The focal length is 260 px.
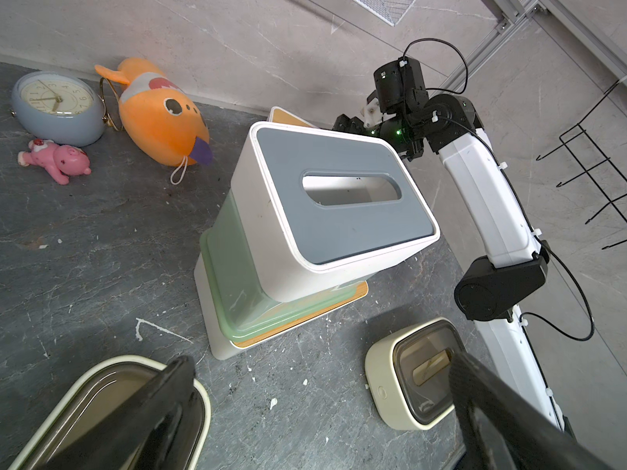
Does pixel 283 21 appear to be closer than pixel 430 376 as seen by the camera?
No

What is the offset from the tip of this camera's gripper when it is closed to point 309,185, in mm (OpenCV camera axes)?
(-7, -86, 119)

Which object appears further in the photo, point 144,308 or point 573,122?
point 573,122

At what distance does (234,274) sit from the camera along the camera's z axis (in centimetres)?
24.9

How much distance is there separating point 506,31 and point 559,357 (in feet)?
2.556

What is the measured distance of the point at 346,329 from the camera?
18.01 inches

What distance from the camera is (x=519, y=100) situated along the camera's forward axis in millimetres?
647

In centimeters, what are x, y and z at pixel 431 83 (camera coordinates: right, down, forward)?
(35.0, -42.2, 75.1)

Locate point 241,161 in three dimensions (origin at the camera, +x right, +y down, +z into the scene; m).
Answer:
(-0.058, -0.056, 0.216)

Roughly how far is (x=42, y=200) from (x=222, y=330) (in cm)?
27.3

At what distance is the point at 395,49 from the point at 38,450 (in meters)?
0.800

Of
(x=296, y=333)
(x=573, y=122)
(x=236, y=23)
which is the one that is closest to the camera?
(x=296, y=333)

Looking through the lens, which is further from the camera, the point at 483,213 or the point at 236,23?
the point at 236,23

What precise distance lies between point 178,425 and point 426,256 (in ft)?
2.230

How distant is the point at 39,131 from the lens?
33.6 centimetres

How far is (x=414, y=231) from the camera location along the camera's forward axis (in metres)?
0.241

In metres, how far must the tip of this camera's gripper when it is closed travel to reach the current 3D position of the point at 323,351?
0.346

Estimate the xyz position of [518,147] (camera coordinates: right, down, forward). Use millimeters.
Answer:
(537, -216, 658)

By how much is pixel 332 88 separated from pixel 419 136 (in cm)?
35.3

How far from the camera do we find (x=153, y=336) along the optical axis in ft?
1.060

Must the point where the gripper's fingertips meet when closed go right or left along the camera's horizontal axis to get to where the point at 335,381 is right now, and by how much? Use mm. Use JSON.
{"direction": "right", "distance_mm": 31}

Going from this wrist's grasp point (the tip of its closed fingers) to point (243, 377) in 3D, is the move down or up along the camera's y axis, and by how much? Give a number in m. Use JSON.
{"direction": "down", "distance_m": 0.124}

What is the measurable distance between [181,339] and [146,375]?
8.6 centimetres

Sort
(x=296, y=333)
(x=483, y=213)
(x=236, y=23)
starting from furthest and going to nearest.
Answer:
(x=236, y=23), (x=296, y=333), (x=483, y=213)

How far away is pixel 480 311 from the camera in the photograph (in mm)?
387

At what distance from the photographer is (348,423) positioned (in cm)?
38.9

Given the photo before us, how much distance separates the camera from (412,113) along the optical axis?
1.226 feet
